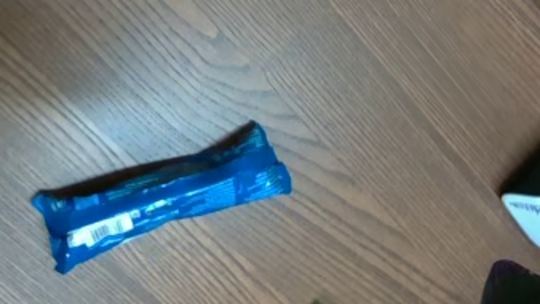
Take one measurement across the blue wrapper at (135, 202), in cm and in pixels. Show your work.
True size ~ 18.2 cm
Opposite edges: (50, 233), (274, 153)
Apparent size = sqrt((274 - 50)**2 + (233 - 153)**2) = 238 px
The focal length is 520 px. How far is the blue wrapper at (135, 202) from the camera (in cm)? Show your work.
Depth = focal length * true size / apparent size = 520 * 18.2 / 238 = 39.8 cm
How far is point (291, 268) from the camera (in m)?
0.46
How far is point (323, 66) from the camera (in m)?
0.45
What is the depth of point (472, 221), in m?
0.51
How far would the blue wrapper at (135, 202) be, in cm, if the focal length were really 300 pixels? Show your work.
Depth = focal length * true size / apparent size = 300 * 18.2 / 238 = 22.9 cm
